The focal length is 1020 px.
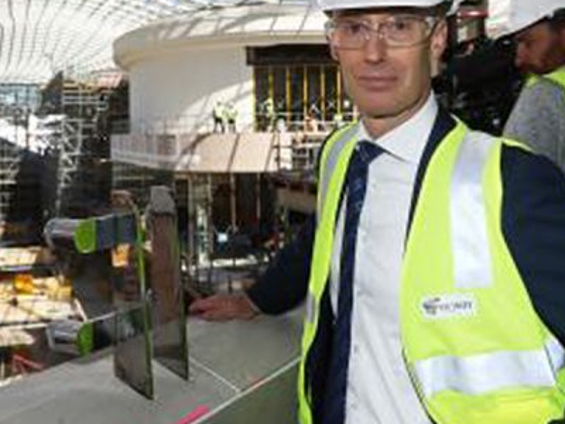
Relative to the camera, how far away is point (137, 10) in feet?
182

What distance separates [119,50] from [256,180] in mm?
8826

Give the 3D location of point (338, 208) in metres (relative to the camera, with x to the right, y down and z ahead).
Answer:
(0.11, -0.01, 2.09)

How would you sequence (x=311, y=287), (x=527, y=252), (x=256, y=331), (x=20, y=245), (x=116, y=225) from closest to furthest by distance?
1. (x=527, y=252)
2. (x=311, y=287)
3. (x=116, y=225)
4. (x=256, y=331)
5. (x=20, y=245)

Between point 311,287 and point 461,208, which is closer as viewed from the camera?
point 461,208

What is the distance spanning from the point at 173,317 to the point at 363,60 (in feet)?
3.77

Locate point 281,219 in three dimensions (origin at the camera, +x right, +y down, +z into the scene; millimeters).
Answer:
(-30, 167, 22501)

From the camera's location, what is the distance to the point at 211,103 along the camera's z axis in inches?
1602

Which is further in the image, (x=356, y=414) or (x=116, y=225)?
(x=116, y=225)

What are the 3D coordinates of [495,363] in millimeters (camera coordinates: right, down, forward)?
(350, 251, 1733)

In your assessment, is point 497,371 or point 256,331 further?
point 256,331

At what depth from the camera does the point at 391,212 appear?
189 centimetres

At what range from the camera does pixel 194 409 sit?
2.71 meters

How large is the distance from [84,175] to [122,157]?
1875cm

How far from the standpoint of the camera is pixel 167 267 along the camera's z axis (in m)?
2.73

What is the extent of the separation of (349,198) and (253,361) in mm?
1268

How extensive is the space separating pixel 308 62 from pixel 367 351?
3873 cm

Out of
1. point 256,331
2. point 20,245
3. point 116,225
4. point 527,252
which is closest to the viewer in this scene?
point 527,252

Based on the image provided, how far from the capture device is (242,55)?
40.3 m

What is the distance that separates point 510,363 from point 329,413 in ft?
1.48

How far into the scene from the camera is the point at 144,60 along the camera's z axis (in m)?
43.7

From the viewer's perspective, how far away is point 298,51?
4015cm

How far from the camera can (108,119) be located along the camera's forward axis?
217 ft
